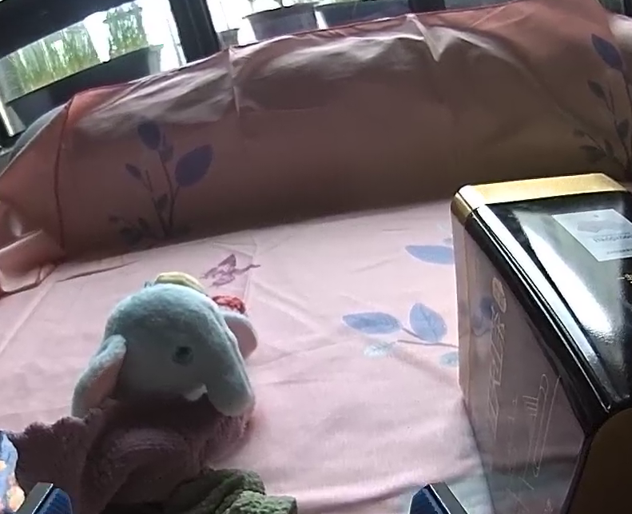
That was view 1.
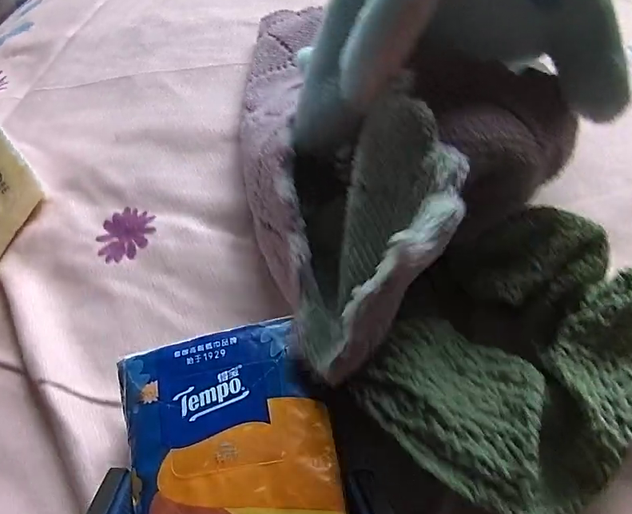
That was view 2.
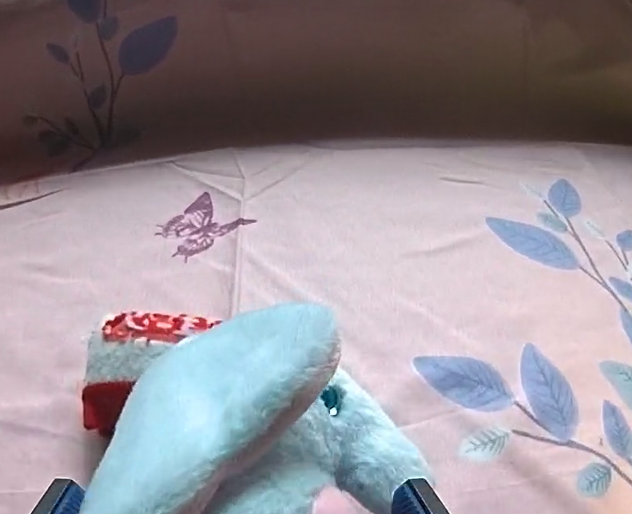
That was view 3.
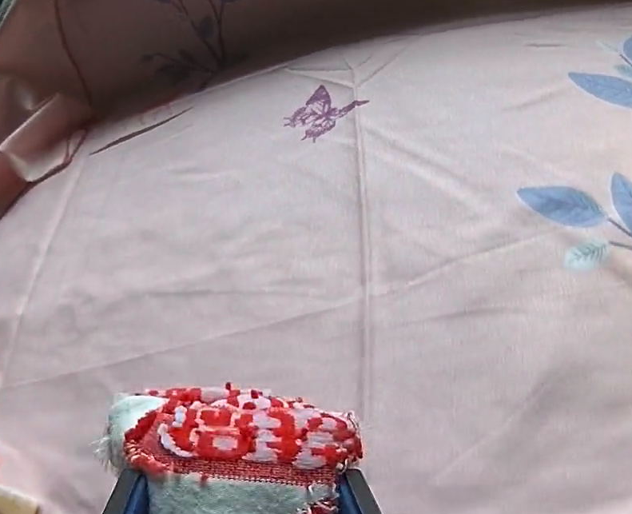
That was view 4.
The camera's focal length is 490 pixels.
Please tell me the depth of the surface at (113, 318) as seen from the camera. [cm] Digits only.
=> 27.4
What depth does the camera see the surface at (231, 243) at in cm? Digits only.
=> 27.7
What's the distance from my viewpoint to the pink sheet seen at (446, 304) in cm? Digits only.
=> 20.6
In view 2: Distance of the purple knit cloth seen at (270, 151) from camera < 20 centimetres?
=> yes
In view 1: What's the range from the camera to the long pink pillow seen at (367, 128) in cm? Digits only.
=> 55.4
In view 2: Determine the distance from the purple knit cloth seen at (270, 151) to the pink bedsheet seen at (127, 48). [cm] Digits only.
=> 17.7
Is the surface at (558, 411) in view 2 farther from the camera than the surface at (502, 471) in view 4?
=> no
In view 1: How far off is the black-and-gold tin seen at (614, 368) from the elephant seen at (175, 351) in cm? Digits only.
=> 18.6
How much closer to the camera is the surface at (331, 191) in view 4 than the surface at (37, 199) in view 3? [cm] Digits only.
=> 5.1
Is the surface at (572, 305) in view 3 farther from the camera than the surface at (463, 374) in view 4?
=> yes
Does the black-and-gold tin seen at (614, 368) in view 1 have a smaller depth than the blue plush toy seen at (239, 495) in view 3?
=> no
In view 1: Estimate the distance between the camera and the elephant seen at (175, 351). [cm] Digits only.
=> 22.2
